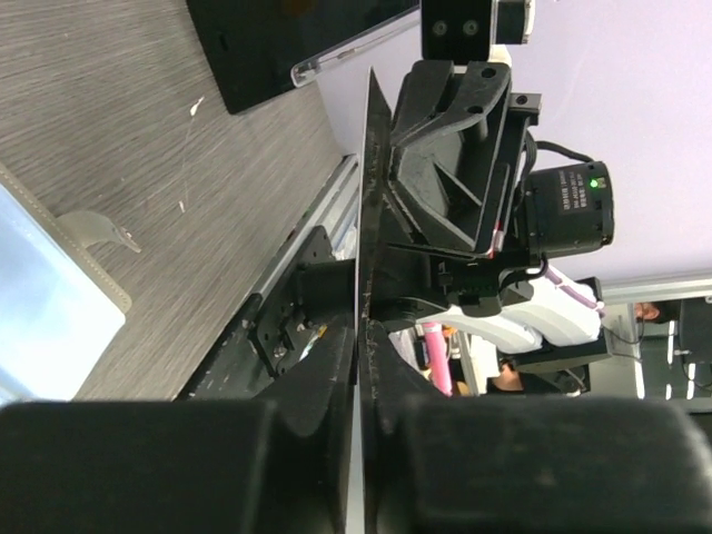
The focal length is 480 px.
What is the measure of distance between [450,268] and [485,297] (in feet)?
0.116

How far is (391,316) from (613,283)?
504 millimetres

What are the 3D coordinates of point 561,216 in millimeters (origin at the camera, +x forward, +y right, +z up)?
(310, 134, 33)

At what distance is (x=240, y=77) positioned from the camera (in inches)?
16.14

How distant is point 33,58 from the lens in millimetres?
256

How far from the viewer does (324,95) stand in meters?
0.656

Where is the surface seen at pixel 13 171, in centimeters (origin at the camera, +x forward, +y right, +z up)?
(23.7, -16.8, 4.7)

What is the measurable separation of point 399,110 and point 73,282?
0.186 m

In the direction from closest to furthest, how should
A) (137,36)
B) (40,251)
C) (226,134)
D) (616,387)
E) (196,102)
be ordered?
1. (40,251)
2. (137,36)
3. (196,102)
4. (226,134)
5. (616,387)

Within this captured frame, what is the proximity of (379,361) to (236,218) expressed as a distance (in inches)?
13.14

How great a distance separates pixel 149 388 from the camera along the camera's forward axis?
0.985 ft

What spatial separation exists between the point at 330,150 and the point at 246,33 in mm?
266

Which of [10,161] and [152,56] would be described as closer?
[10,161]

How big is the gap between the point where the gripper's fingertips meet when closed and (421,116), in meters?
0.120

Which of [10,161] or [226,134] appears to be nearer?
[10,161]

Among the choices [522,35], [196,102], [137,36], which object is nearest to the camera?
[522,35]

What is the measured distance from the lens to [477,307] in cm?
38.2

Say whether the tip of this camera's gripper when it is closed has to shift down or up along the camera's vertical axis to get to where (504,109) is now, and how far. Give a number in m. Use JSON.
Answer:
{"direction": "up", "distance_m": 0.099}

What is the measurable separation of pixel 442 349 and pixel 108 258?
0.740 meters

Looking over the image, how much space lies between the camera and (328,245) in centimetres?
57.7

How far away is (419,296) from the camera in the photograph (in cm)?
40.4

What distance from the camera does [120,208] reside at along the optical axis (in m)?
0.297

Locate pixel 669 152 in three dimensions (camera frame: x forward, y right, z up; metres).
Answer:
(0.620, 0.412, 0.150)

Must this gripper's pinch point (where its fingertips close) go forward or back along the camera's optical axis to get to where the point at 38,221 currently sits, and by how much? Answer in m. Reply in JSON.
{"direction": "forward", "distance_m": 0.091}

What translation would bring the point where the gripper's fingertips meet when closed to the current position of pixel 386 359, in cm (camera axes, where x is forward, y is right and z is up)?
(-4.4, 0.8, -0.2)

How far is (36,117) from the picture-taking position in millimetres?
252

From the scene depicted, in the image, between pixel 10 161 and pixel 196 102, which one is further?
pixel 196 102
